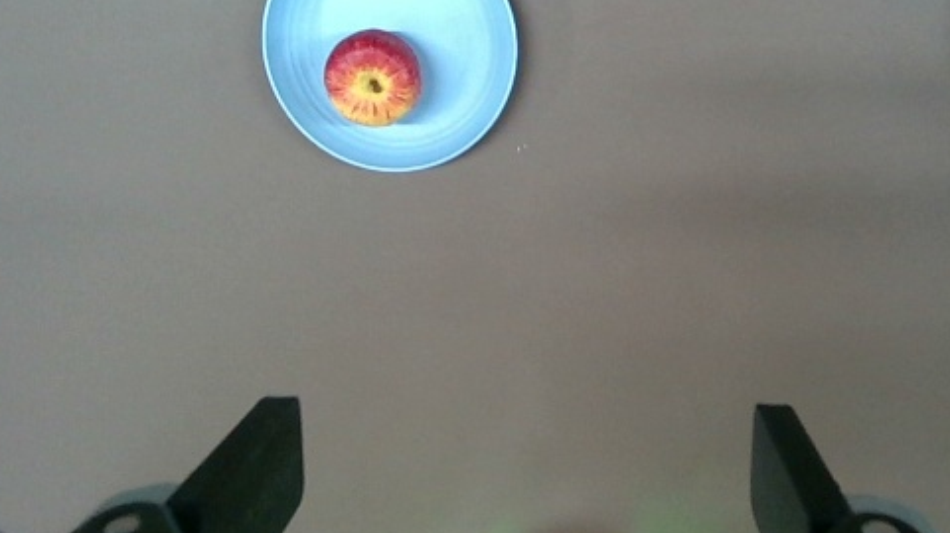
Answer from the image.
[request] What would it take, sideways and vertically, for the arm to point at the apple @ column 370, row 66?
[reply] left 5.5in, up 3.7in
[request] What's the approach-axis offset to the apple @ column 370, row 66 from the fingertips?
[reply] 15.8in
